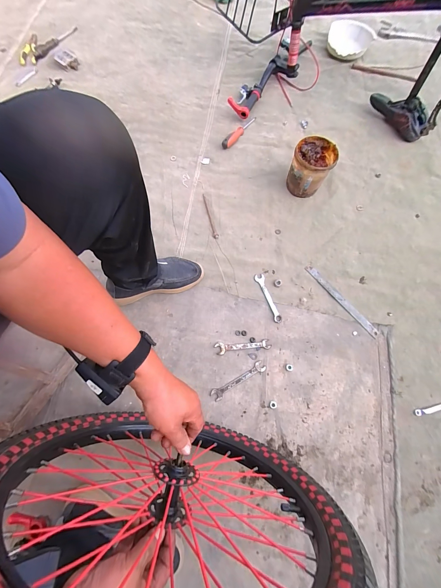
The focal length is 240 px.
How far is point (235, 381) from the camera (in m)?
0.63
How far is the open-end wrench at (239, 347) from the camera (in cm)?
65.9
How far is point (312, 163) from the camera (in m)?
0.69
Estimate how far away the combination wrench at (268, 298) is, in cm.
69.8
